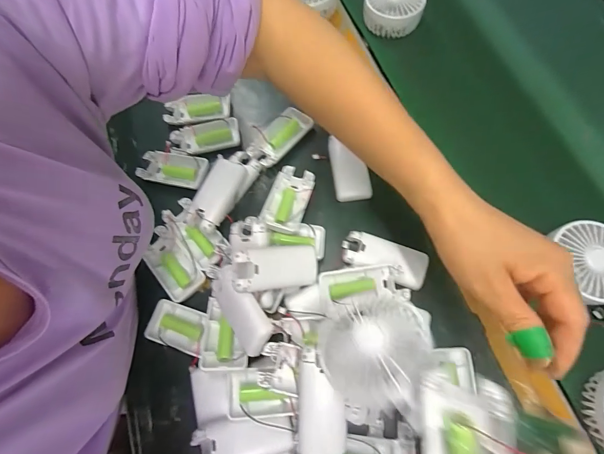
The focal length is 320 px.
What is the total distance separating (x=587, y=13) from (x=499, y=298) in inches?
21.82

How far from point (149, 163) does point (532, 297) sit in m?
0.445

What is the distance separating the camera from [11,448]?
7.47 inches

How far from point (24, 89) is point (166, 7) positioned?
0.306 feet

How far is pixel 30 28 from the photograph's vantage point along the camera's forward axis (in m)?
0.166

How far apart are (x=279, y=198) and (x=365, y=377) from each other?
0.234 m

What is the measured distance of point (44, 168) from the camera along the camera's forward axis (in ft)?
0.651

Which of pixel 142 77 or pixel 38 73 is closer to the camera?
pixel 38 73

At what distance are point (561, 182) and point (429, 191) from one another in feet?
1.049

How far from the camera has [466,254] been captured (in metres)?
0.223

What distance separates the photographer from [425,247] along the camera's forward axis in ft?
1.224

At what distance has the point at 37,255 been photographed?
20.1cm

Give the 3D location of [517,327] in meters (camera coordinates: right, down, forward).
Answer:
(0.142, 0.066, 0.210)

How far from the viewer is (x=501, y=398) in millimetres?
166

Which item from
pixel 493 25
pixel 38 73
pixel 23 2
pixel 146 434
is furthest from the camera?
pixel 493 25

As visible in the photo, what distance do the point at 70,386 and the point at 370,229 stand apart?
31.9 cm

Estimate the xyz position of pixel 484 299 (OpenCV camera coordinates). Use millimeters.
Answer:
(125, 50, 219)

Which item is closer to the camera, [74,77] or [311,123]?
[74,77]

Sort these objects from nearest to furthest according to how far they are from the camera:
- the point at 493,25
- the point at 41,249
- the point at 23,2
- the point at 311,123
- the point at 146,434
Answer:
1. the point at 23,2
2. the point at 41,249
3. the point at 146,434
4. the point at 311,123
5. the point at 493,25

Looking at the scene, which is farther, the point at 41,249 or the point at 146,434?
the point at 146,434

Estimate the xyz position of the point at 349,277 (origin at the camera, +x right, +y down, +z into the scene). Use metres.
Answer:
(0.052, 0.055, 0.348)

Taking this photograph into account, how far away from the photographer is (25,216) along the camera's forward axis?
0.191 m

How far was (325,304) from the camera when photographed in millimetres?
333
